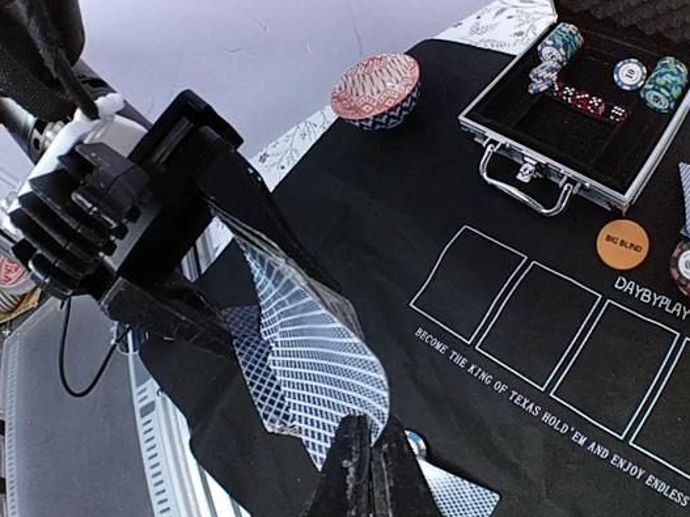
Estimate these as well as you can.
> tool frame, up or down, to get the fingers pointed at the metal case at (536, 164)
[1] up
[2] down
[2]
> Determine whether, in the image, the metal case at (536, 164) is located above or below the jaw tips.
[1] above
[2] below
[1]
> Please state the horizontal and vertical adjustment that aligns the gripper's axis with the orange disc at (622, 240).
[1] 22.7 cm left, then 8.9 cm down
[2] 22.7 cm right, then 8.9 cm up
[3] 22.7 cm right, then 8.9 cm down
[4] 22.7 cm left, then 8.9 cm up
[3]
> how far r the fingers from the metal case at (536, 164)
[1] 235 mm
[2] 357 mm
[2]
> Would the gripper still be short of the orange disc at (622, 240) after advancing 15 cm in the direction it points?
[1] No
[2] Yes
[2]
